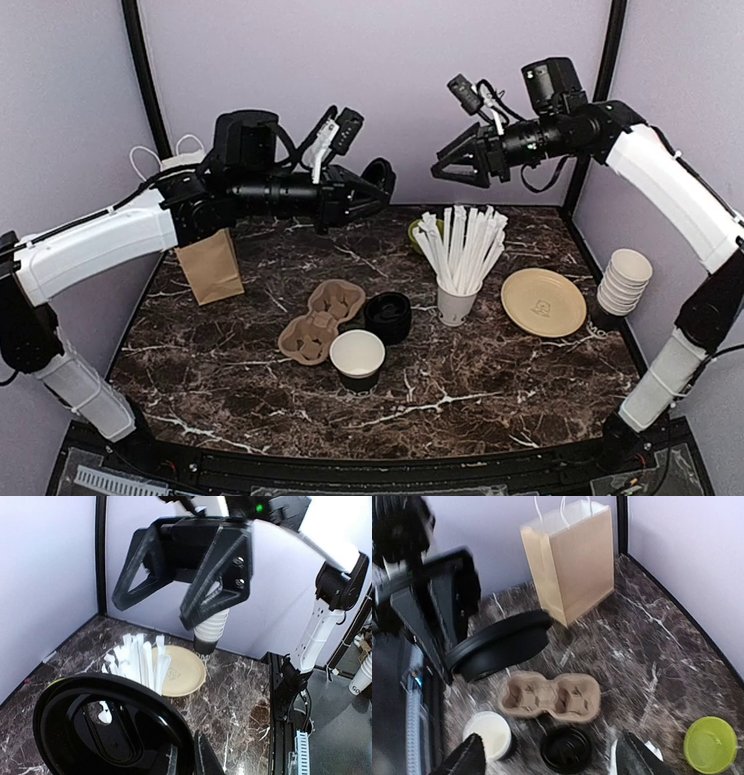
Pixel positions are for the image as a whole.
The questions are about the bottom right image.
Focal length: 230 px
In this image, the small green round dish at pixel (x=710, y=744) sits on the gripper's right.
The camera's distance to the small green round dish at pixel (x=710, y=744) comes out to 34.3 cm.
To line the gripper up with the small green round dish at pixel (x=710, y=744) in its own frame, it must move 26.8 cm down.
